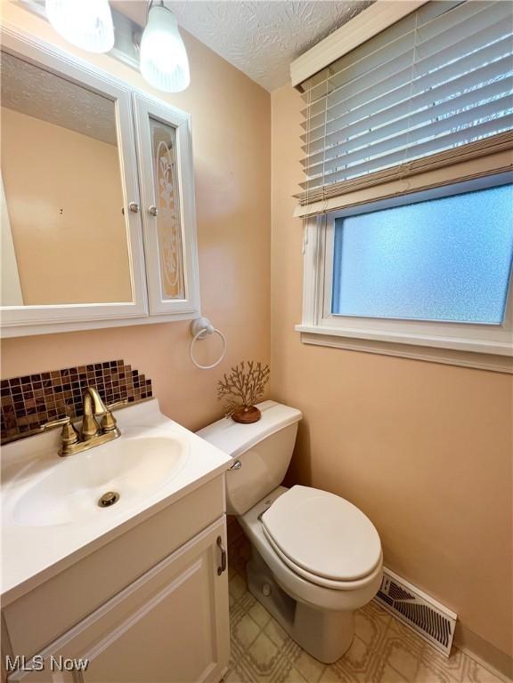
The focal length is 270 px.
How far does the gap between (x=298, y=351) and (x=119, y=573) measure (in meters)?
1.03

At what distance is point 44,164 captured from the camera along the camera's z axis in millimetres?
708

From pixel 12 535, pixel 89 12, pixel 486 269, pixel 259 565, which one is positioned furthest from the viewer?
pixel 259 565

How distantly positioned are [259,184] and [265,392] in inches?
41.4

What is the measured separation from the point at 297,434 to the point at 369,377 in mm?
505

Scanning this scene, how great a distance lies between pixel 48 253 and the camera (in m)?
0.74

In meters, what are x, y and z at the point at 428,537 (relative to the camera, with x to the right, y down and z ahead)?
(0.66, 0.76, 1.05)

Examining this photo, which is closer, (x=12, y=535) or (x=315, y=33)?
(x=12, y=535)

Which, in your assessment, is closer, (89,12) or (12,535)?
(12,535)

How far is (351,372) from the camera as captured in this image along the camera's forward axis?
1.17m

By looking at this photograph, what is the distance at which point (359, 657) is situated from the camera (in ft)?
3.29

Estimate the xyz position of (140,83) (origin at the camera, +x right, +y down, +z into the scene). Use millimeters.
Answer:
(-378, -842, 888)

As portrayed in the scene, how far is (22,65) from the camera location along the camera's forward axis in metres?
0.66

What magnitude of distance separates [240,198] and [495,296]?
1043mm

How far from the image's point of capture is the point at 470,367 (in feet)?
2.90

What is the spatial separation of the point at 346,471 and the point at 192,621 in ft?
2.60

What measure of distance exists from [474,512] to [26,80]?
1.82 m

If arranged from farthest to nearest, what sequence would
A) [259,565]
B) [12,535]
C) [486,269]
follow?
1. [259,565]
2. [486,269]
3. [12,535]

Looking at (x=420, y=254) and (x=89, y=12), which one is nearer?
(x=89, y=12)

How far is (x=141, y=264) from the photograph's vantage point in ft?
2.83

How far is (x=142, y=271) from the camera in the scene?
866 mm

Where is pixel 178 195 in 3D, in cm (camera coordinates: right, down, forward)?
(-27, -50, 94)

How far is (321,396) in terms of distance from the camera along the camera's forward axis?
1.29m
